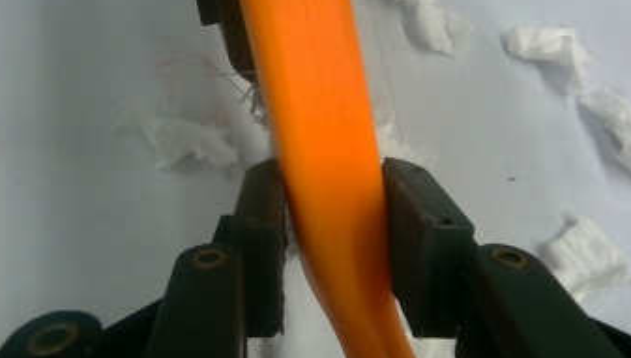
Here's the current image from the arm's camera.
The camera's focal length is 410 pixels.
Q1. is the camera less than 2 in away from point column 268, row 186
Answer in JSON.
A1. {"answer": false}

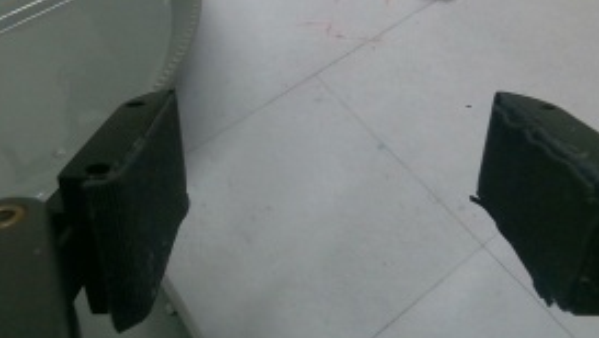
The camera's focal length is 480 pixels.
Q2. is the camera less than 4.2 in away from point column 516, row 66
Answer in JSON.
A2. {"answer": false}

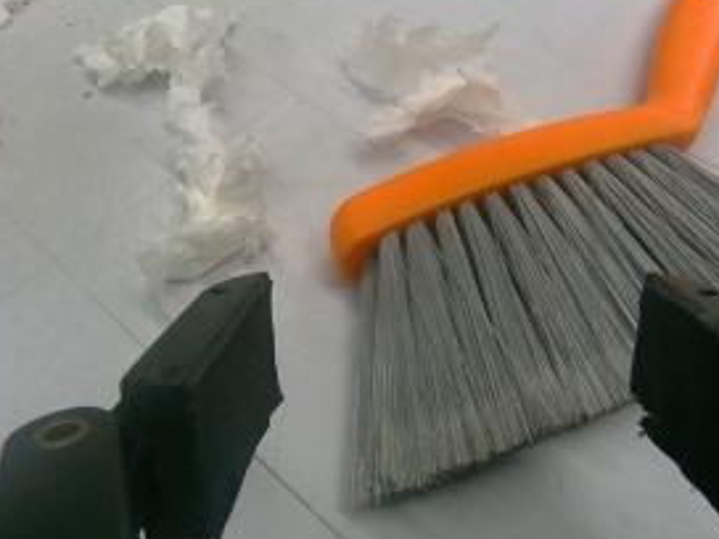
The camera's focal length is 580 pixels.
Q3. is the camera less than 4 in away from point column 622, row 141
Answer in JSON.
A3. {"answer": false}

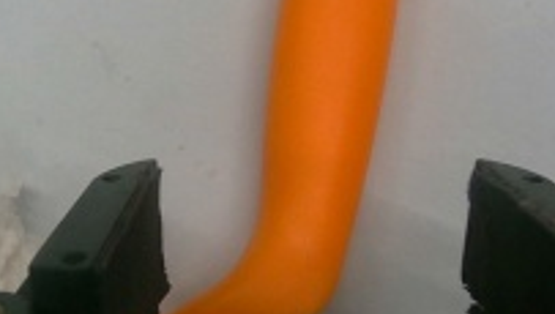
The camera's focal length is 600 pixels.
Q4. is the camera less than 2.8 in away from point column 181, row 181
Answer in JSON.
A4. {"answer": false}

